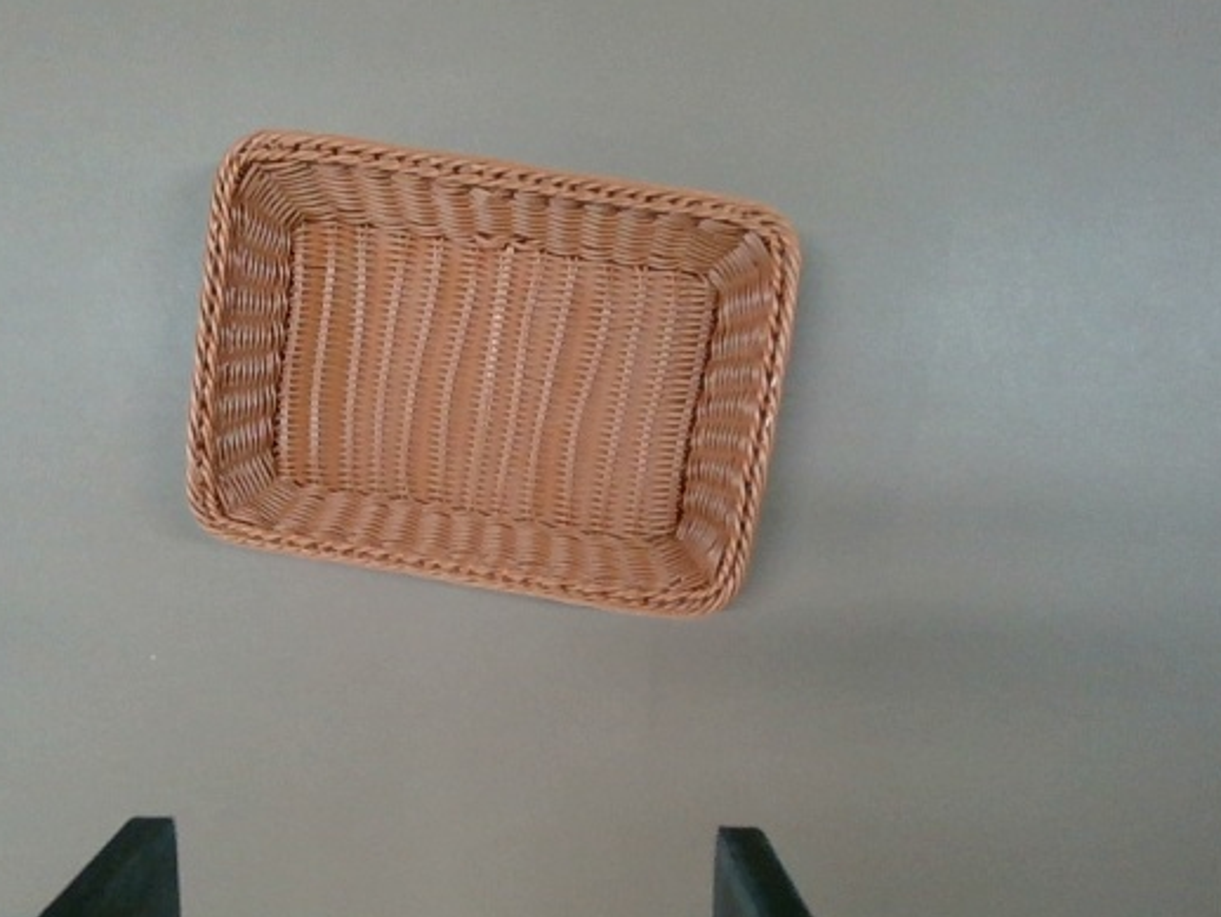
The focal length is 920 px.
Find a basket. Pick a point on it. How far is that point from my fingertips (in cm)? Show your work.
Where the fingertips would meet: at (447, 876), depth: about 16.4 cm
Basket: at (489, 373), depth: about 59.6 cm
Forward = object depth - fingertip depth = 59.6 - 16.4 = 43.2 cm
Right of the fingertips: about 0.0 cm
Down from the fingertips: about -16.5 cm
Total distance = sqrt(forward^2 + right^2 + down^2) = sqrt(43.2^2 + 0.0^2 + (-16.5)^2) = 46.2 cm
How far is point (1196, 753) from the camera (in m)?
0.611
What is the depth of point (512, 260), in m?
0.585
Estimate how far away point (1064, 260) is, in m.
0.571
